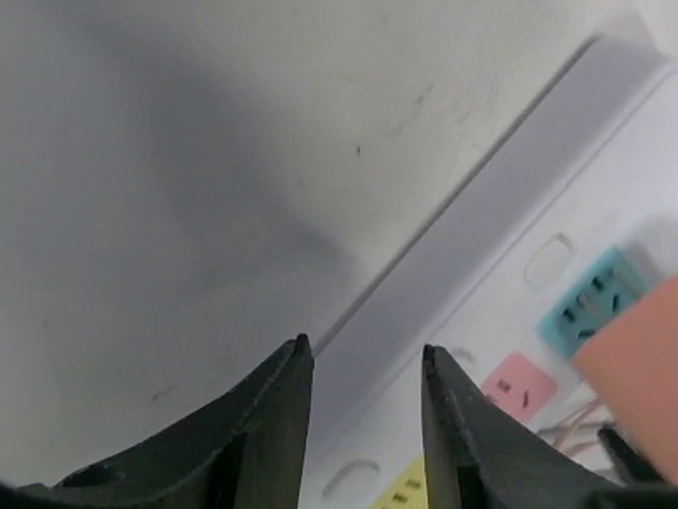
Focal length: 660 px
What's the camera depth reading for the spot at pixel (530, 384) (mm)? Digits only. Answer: 200
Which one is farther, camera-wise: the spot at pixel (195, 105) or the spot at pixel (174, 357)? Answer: spot at pixel (174, 357)
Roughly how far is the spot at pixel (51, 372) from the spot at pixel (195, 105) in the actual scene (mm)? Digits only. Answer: 74
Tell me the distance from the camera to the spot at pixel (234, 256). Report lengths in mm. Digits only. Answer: 169
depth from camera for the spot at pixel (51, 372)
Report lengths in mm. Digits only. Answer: 163
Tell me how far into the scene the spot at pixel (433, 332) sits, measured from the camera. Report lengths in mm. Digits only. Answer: 172
